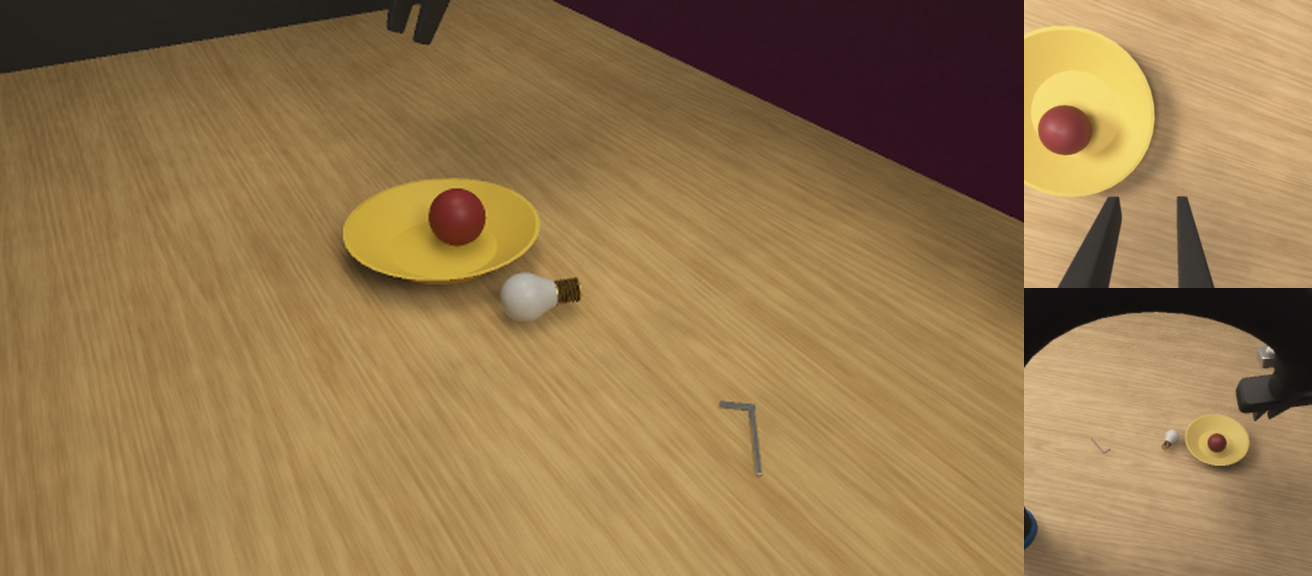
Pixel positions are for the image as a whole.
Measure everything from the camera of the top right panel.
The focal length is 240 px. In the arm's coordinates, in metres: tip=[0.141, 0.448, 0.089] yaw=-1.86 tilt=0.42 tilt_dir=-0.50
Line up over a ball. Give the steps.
Ball: pixel (1065, 130)
Where the gripper would land: (1148, 153)
Error right in the image ≈ -0.064 m
Error up in the image ≈ 0.028 m
Image right, in the arm's axes = (cos(yaw), sin(yaw)) = (cos(-1.86), sin(-1.86)) = (-0.285, -0.958)
Image up, in the arm's axes = (-sin(yaw), cos(yaw)) = (0.958, -0.285)
Move = error right × image right + error up × image up = -0.064 × (-0.285, -0.958) + 0.028 × (0.958, -0.285) = (0.045, 0.053) m
Goal = tip + move = (0.141, 0.448) + (0.045, 0.053) = (0.186, 0.501) m
Distance to move = √(0.045² + 0.053²) = 0.070 m
Lined up already (within 0.02 m)? 0.070 ≥ 0.02, so no
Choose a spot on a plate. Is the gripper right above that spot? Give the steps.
Plate: pixel (1077, 82)
Where the gripper would land: (1148, 153)
Error right in the image ≈ -0.063 m
Error up in the image ≈ 0.069 m
Image right, in the arm's axes = (cos(yaw), sin(yaw)) = (cos(-1.86), sin(-1.86)) = (-0.285, -0.958)
Image up, in the arm's axes = (-sin(yaw), cos(yaw)) = (0.958, -0.285)
Move = error right × image right + error up × image up = -0.063 × (-0.285, -0.958) + 0.069 × (0.958, -0.285) = (0.084, 0.041) m
Goal = tip + move = (0.141, 0.448) + (0.084, 0.041) = (0.225, 0.489) m
Distance to move = √(0.084² + 0.041²) = 0.093 m
Lined up (within 0.02 m)? 0.093 ≥ 0.02, so no
